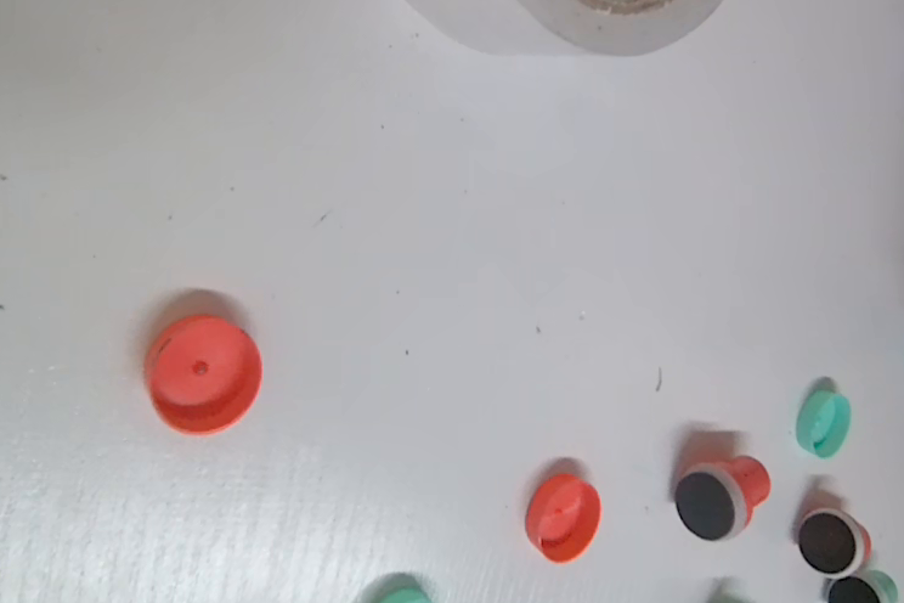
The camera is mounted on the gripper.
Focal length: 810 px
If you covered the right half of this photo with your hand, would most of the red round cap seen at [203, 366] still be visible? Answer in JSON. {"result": "yes"}
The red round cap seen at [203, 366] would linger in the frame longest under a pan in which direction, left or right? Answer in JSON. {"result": "left"}
